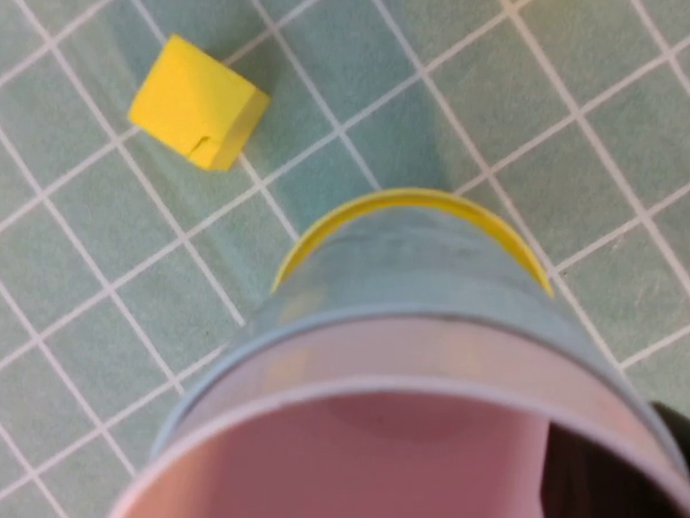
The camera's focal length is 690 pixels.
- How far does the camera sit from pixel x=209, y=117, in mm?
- 259 mm.
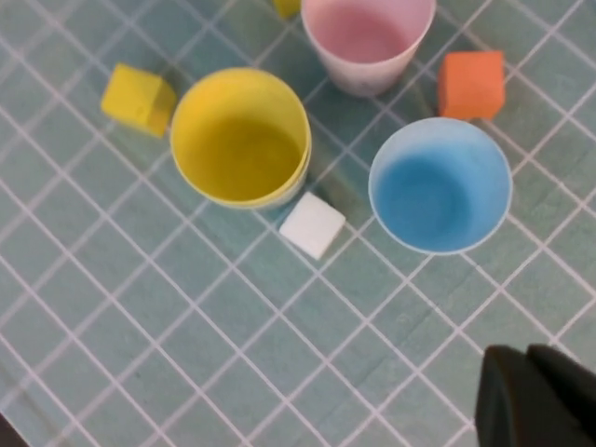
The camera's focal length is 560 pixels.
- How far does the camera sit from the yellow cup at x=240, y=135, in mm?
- 380 mm.
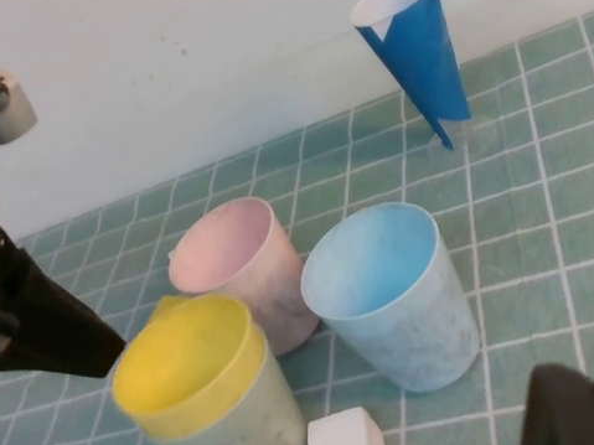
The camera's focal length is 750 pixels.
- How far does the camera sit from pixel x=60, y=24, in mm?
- 644 mm.
